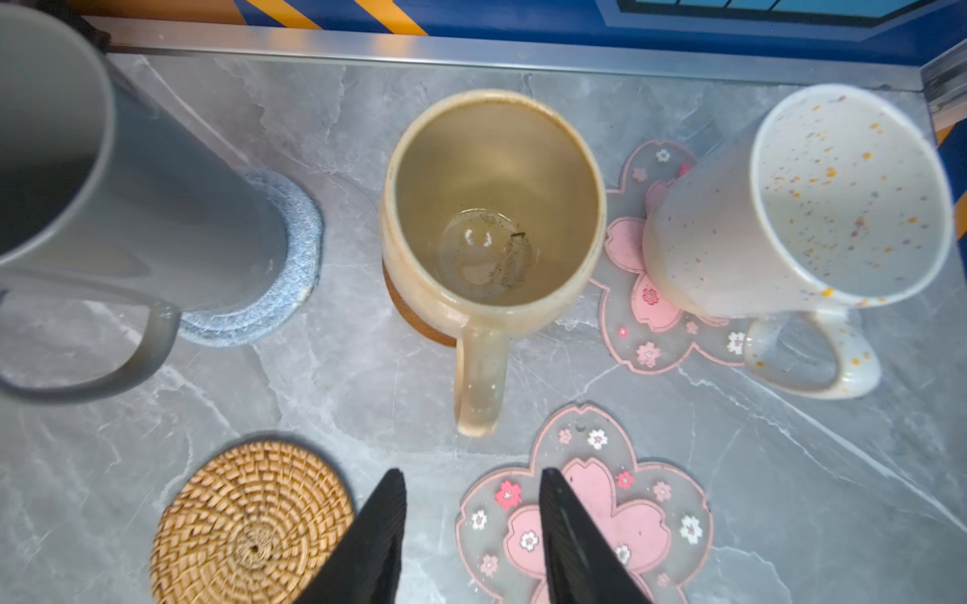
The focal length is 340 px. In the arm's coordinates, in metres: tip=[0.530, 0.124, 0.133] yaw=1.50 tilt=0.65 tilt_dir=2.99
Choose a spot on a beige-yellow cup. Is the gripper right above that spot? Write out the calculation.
Beige-yellow cup: at (501, 250)
Spot straight below the gripper: (463, 419)
Error right in the image ≈ 0.023 m
Error up in the image ≈ 0.098 m
Image right, in the arm's axes = (cos(yaw), sin(yaw)) = (cos(1.50), sin(1.50)) = (0.071, 0.997)
Image up, in the arm's axes = (-sin(yaw), cos(yaw)) = (-0.997, 0.071)
Move = error right · image right + error up · image up = 0.023 · (0.071, 0.997) + 0.098 · (-0.997, 0.071) = (-0.096, 0.030) m
Goal = tip + move = (0.530, 0.124) + (-0.096, 0.030) = (0.434, 0.154) m
Distance to move = √((-0.096)² + 0.030²) = 0.101 m
Lined up (within 0.02 m)? 0.101 ≥ 0.02, so no
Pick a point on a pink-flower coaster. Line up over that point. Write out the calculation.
Pink-flower coaster: at (646, 504)
Spot straight below the gripper: (463, 419)
Error right in the image ≈ 0.113 m
Error up in the image ≈ -0.047 m
Image right, in the arm's axes = (cos(yaw), sin(yaw)) = (cos(1.50), sin(1.50)) = (0.071, 0.997)
Image up, in the arm's axes = (-sin(yaw), cos(yaw)) = (-0.997, 0.071)
Move = error right · image right + error up · image up = 0.113 · (0.071, 0.997) + (-0.047) · (-0.997, 0.071) = (0.055, 0.109) m
Goal = tip + move = (0.530, 0.124) + (0.055, 0.109) = (0.585, 0.233) m
Distance to move = √(0.055² + 0.109²) = 0.122 m
Already lined up (within 0.02 m)? 0.122 ≥ 0.02, so no
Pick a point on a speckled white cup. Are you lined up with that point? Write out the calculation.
Speckled white cup: at (807, 223)
Spot straight below the gripper: (463, 419)
Error right in the image ≈ 0.193 m
Error up in the image ≈ 0.106 m
Image right, in the arm's axes = (cos(yaw), sin(yaw)) = (cos(1.50), sin(1.50)) = (0.071, 0.997)
Image up, in the arm's axes = (-sin(yaw), cos(yaw)) = (-0.997, 0.071)
Move = error right · image right + error up · image up = 0.193 · (0.071, 0.997) + 0.106 · (-0.997, 0.071) = (-0.092, 0.200) m
Goal = tip + move = (0.530, 0.124) + (-0.092, 0.200) = (0.438, 0.324) m
Distance to move = √((-0.092)² + 0.200²) = 0.220 m
Lined up (within 0.02 m)? 0.220 ≥ 0.02, so no
